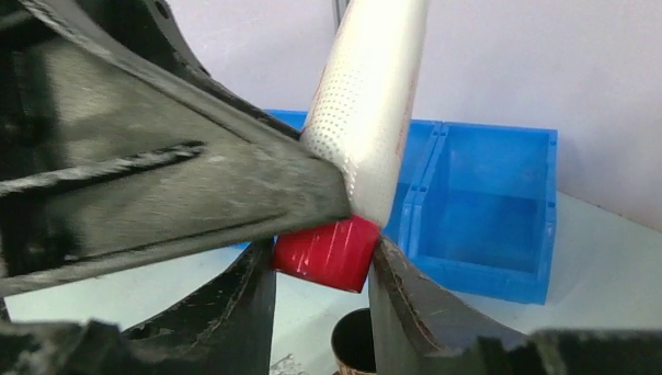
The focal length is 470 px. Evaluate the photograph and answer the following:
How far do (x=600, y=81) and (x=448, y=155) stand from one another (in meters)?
0.216

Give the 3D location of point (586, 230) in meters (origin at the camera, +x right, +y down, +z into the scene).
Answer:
(0.340, 0.058, 0.627)

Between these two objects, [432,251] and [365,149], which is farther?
[432,251]

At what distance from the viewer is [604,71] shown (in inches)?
24.01

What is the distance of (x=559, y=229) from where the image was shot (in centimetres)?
63.4

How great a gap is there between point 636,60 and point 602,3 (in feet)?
0.265

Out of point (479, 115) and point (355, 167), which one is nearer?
point (355, 167)

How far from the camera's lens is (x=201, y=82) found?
157 mm

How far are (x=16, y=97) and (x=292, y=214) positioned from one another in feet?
0.244

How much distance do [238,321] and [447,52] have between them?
0.783 metres

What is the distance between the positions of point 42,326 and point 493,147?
70.3 cm

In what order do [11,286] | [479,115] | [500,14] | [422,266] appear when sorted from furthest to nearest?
[479,115], [500,14], [422,266], [11,286]

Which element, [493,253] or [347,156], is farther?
[493,253]

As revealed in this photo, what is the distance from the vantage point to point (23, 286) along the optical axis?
99 mm

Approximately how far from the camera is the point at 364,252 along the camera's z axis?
121mm

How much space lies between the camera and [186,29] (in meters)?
0.742

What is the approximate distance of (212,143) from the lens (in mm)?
106

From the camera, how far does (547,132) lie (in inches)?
25.09

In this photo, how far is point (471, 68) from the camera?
76.7 cm

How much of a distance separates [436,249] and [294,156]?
21.86 inches

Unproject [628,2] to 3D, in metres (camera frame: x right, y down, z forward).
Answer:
(0.349, -0.217, 0.555)

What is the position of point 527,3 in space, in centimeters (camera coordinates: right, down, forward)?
(26.9, -25.2, 64.8)

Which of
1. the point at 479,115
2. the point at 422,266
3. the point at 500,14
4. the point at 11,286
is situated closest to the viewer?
the point at 11,286
